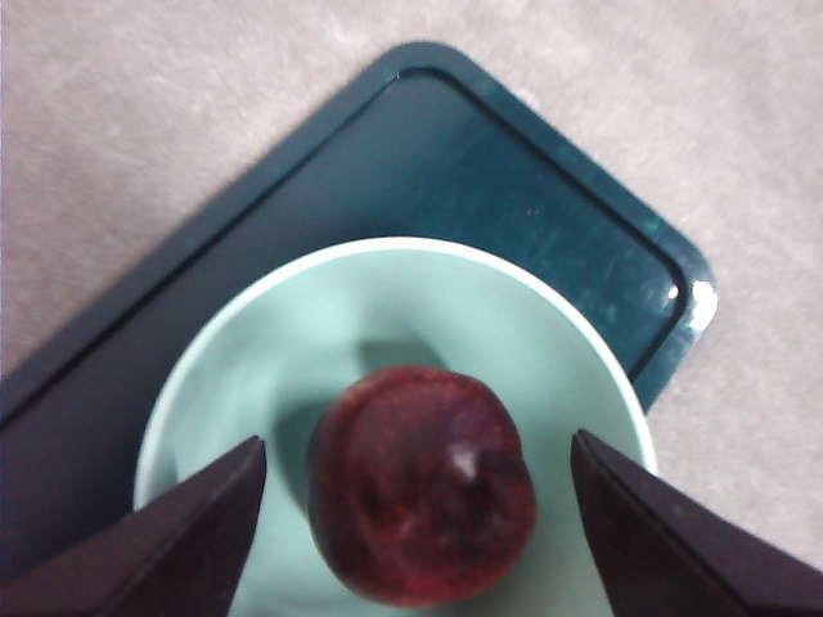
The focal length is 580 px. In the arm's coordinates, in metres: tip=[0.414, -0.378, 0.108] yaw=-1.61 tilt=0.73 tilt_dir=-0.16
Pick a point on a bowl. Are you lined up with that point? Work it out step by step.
Bowl: pixel (358, 307)
Going straight down, the gripper lands at: (420, 456)
Offset right in the image ≈ -0.016 m
Offset up in the image ≈ 0.046 m
Image right, in the arm's axes = (cos(yaw), sin(yaw)) = (cos(-1.61), sin(-1.61)) = (-0.039, -0.999)
Image up, in the arm's axes = (-sin(yaw), cos(yaw)) = (0.999, -0.039)
Move = offset right × image right + offset up × image up = -0.016 × (-0.039, -0.999) + 0.046 × (0.999, -0.039) = (0.047, 0.014) m
Goal = tip + move = (0.414, -0.378) + (0.047, 0.014) = (0.461, -0.364) m
Length of the move = √(0.047² + 0.014²) = 0.049 m
Lined up (within 0.02 m)? 0.049 ≥ 0.02, so no
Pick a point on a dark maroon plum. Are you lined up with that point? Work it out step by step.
Dark maroon plum: pixel (425, 510)
Going straight down, the gripper lands at: (420, 456)
Offset right in the image ≈ 0.000 m
Offset up in the image ≈ -0.012 m
Image right, in the arm's axes = (cos(yaw), sin(yaw)) = (cos(-1.61), sin(-1.61)) = (-0.039, -0.999)
Image up, in the arm's axes = (-sin(yaw), cos(yaw)) = (0.999, -0.039)
Move = offset right × image right + offset up × image up = 0.000 × (-0.039, -0.999) + (-0.012) × (0.999, -0.039) = (-0.012, 0.000) m
Goal = tip + move = (0.414, -0.378) + (-0.012, 0.000) = (0.402, -0.378) m
Length of the move = √((-0.012)² + 0.000²) = 0.012 m
Lined up (within 0.02 m)? 0.012 < 0.02, so yes
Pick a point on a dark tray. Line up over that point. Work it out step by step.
Dark tray: pixel (425, 148)
Going straight down, the gripper lands at: (420, 456)
Offset right in the image ≈ 0.007 m
Offset up in the image ≈ 0.123 m
Image right, in the arm's axes = (cos(yaw), sin(yaw)) = (cos(-1.61), sin(-1.61)) = (-0.039, -0.999)
Image up, in the arm's axes = (-sin(yaw), cos(yaw)) = (0.999, -0.039)
Move = offset right × image right + offset up × image up = 0.007 × (-0.039, -0.999) + 0.123 × (0.999, -0.039) = (0.123, -0.012) m
Goal = tip + move = (0.414, -0.378) + (0.123, -0.012) = (0.537, -0.390) m
Length of the move = √(0.123² + (-0.012)²) = 0.124 m
Lined up to begin with (within 0.02 m)? 0.124 ≥ 0.02, so no
